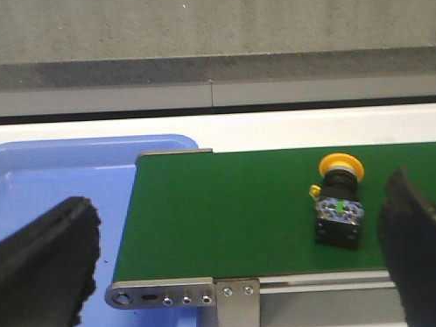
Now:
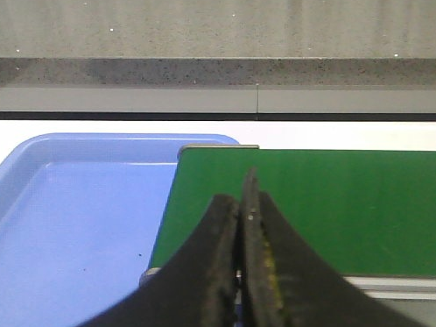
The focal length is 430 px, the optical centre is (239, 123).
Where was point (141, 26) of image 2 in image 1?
[91, 23]
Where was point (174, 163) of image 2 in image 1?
[134, 168]
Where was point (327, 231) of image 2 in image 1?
[275, 231]
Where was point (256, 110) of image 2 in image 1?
[212, 103]
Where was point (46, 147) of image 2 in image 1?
[4, 157]
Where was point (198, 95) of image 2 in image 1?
[153, 93]
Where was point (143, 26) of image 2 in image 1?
[92, 23]
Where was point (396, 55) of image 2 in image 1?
[338, 47]
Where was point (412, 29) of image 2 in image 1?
[356, 16]
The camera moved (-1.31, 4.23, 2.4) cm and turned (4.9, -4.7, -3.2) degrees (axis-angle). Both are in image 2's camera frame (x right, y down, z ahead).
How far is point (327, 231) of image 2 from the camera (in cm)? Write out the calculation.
Match in image 1: (275, 231)
Lens distortion: small
Without the rotation = (275, 231) rotated by (-4.9, 4.7, 3.2) degrees = (305, 275)
Parallax in y = 275 - 231 = 44 px
Pixels from centre = 275 - 123 = 152 px
Depth = (focal length * move down - pixels from centre * move ahead) / parallax = (430 * 4.23 - 152 * 2.4) / 44 = (1818.9 - 364.8) / 44 = 1454.1 / 44 = 33.0 cm
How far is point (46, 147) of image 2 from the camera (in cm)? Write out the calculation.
Match in image 1: (4, 157)
Lens distortion: small
Without the rotation = (4, 157) rotated by (-4.9, 4.7, 3.2) degrees = (44, 180)
Parallax in y = 180 - 147 = 33 px
Pixels from centre = 180 - 123 = 57 px
Depth = (focal length * move down - pixels from centre * move ahead) / parallax = (430 * 4.23 - 57 * 2.4) / 33 = (1818.9 - 136.8) / 33 = 1682.1 / 33 = 51.0 cm
